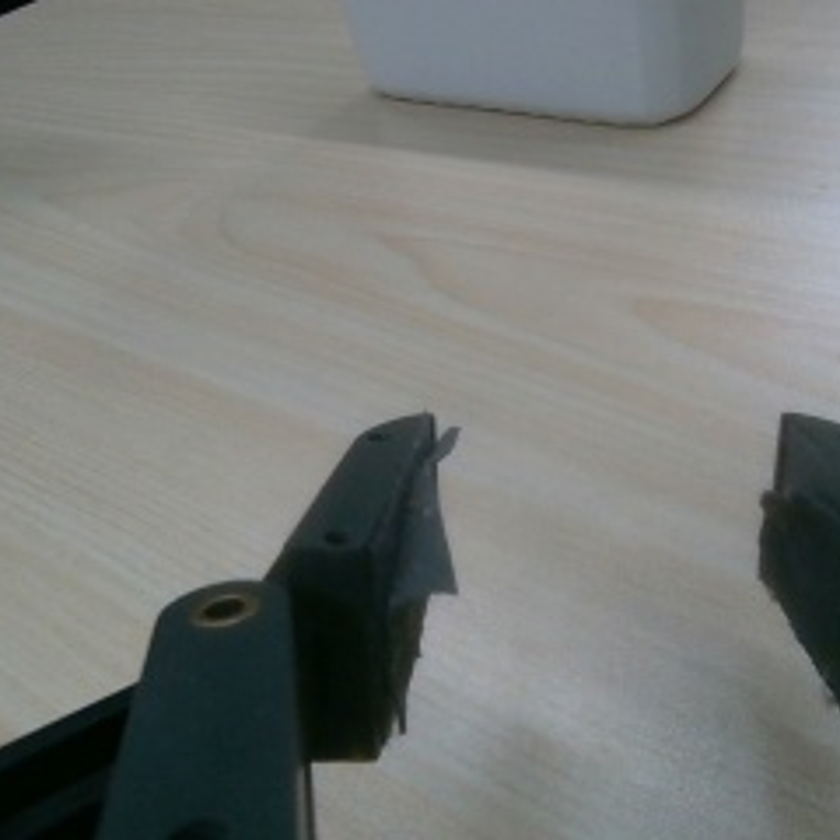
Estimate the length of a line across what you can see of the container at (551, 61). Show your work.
Real size ≈ 14.1 cm
Edge pixels: (362, 63), (736, 63)
Size in pixels = 736 − 362 = 374 px
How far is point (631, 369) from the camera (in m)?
0.176
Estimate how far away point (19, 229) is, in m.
0.277
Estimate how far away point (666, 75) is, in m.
0.237
